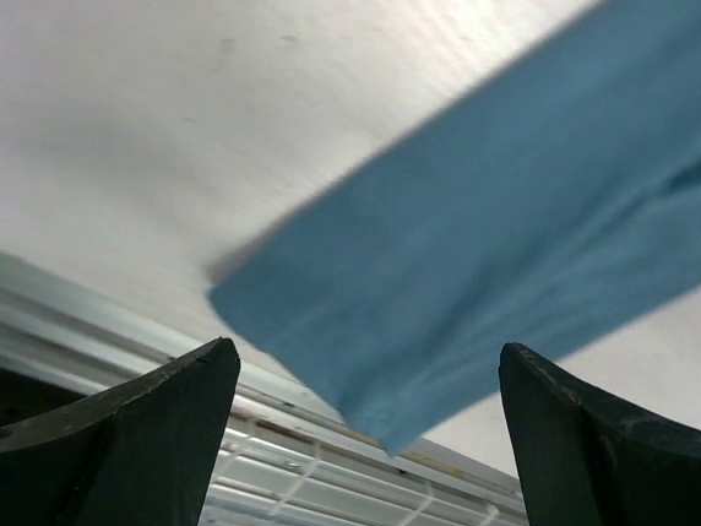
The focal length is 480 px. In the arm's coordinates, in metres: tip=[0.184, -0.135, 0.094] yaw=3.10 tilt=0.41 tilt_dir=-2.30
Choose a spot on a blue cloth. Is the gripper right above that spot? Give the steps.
Blue cloth: pixel (608, 174)
Going straight down, the gripper lands at: (323, 241)
Gap right in the image ~ 0.135 m
Gap up in the image ~ 0.022 m
Image right, in the arm's axes = (cos(yaw), sin(yaw)) = (cos(3.10), sin(3.10)) = (-0.999, 0.042)
Image up, in the arm's axes = (-sin(yaw), cos(yaw)) = (-0.042, -0.999)
Move = gap right * image right + gap up * image up = 0.135 * (-0.999, 0.042) + 0.022 * (-0.042, -0.999) = (-0.136, -0.016) m
Goal = tip + move = (0.184, -0.135) + (-0.136, -0.016) = (0.048, -0.151) m
Length of the move = sqrt((-0.136)**2 + (-0.016)**2) = 0.137 m
Lined up (within 0.02 m)? 0.137 >= 0.02, so no
